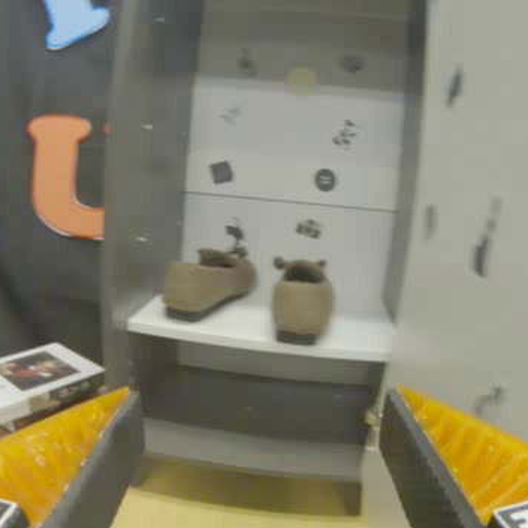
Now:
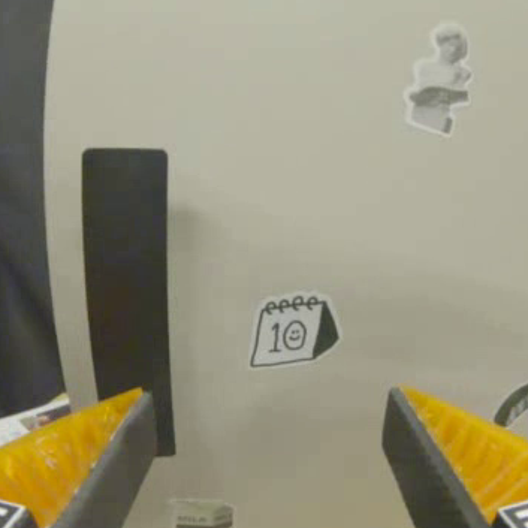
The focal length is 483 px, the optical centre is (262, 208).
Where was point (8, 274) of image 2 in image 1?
out of view
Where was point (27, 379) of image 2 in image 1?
out of view
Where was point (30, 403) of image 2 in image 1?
out of view
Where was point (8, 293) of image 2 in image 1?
out of view
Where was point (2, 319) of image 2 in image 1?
out of view
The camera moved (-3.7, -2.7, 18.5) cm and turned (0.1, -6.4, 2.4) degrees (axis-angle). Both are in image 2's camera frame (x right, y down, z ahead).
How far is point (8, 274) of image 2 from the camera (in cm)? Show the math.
In image 1: out of view, so can't triangulate
Depth ≈ 87.3 cm
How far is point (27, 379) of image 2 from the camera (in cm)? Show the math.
In image 1: out of view, so can't triangulate
Depth ≈ 89.6 cm
